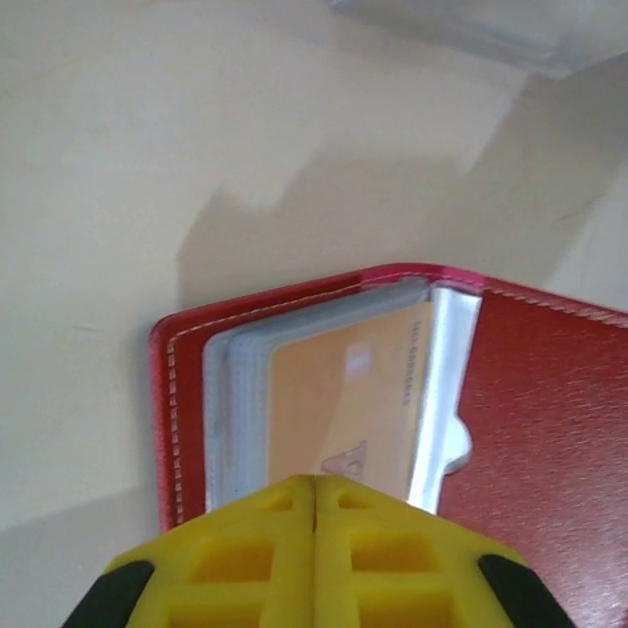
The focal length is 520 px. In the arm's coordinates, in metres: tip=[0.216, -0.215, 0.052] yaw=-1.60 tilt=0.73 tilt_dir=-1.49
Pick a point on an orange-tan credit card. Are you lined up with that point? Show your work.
Orange-tan credit card: pixel (345, 396)
Where the gripper would land, going straight down: (249, 450)
Offset right in the picture ≈ 0.027 m
Offset up in the picture ≈ 0.003 m
Picture right, in the arm's axes = (cos(yaw), sin(yaw)) = (cos(-1.60), sin(-1.60)) = (-0.029, -1.000)
Picture up, in the arm's axes = (-sin(yaw), cos(yaw)) = (1.000, -0.029)
Move = offset right × picture right + offset up × picture up = 0.027 × (-0.029, -1.000) + 0.003 × (1.000, -0.029) = (0.002, -0.027) m
Goal = tip + move = (0.216, -0.215) + (0.002, -0.027) = (0.218, -0.242) m
Length of the move = √(0.002² + (-0.027)²) = 0.027 m
Lined up (within 0.02 m)? 0.027 ≥ 0.02, so no
